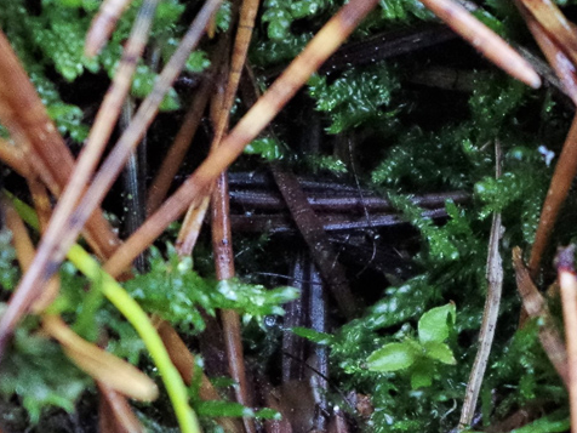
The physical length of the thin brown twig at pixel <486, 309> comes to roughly 23 mm.
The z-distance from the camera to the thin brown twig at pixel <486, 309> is 92 mm.
